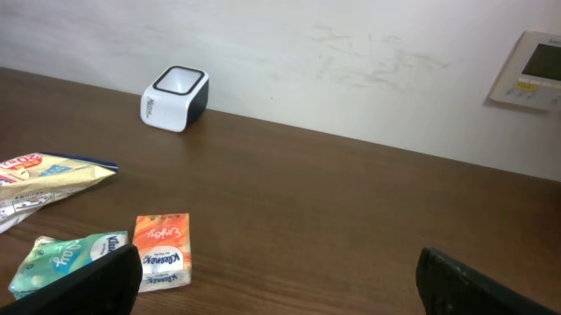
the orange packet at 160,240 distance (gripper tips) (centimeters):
20.6
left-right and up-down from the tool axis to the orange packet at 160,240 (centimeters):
11.0 to the left, then 11.0 down
